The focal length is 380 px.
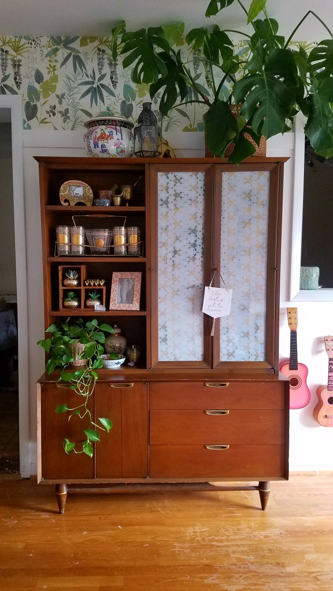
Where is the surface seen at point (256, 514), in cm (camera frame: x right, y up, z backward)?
(46, -112, -192)

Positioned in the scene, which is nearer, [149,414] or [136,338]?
[149,414]

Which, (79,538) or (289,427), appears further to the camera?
(289,427)

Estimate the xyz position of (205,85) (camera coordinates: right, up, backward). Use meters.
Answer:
(0.22, 1.19, -2.12)

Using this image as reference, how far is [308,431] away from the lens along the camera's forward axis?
2.31 m

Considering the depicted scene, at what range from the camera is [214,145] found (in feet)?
4.74

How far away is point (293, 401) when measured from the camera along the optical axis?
226cm

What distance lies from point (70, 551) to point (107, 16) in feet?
8.44

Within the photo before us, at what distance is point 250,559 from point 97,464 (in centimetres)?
81

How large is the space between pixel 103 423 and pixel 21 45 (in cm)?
208

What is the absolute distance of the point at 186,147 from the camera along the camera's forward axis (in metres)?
2.14

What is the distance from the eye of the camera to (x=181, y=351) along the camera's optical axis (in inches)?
76.9

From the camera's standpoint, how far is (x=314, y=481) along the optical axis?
220 cm

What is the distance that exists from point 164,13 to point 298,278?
157 centimetres

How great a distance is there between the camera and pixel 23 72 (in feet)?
6.89

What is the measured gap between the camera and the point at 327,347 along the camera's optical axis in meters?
2.24

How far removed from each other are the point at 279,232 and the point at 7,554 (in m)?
1.96

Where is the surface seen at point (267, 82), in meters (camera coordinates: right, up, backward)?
(0.36, 0.75, -1.33)

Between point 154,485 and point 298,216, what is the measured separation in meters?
1.70

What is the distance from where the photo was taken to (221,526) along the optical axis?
183cm
